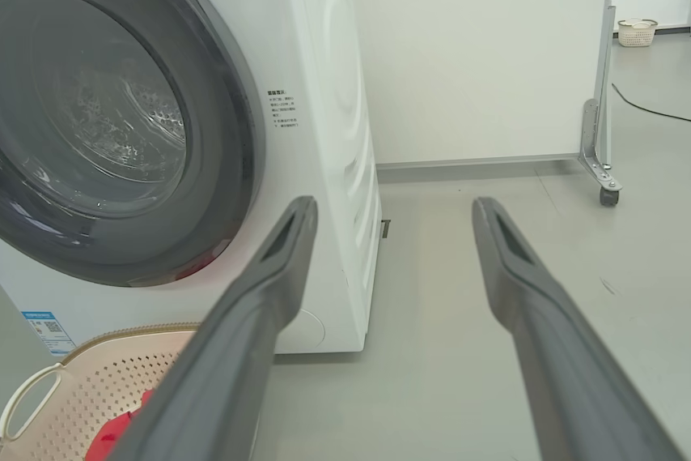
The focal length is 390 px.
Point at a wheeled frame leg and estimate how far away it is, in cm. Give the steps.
Location: (589, 130)
Endpoints: (583, 111), (609, 205)
Apparent size = √((609 - 583)² + (205 - 111)²) = 98 px
Actual size ≈ 25.8 cm
Distance from the camera = focal length × actual size / apparent size = 390 × 25.8 / 98 = 102.7 cm
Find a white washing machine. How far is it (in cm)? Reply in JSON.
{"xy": [189, 37], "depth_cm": 38.1}
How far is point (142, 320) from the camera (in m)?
0.645
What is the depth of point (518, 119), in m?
1.052
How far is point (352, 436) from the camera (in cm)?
56.3
